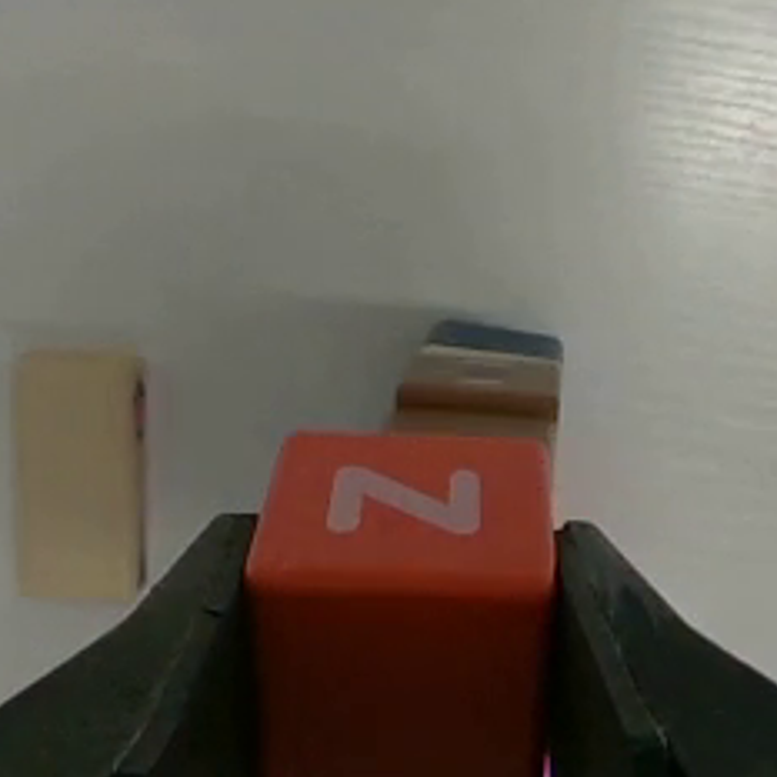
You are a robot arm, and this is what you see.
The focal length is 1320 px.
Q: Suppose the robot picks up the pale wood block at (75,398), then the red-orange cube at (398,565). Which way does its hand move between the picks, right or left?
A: right
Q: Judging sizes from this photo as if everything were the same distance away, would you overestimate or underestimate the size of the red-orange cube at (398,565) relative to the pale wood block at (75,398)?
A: overestimate
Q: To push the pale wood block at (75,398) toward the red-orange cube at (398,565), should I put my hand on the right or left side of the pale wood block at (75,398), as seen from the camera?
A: left
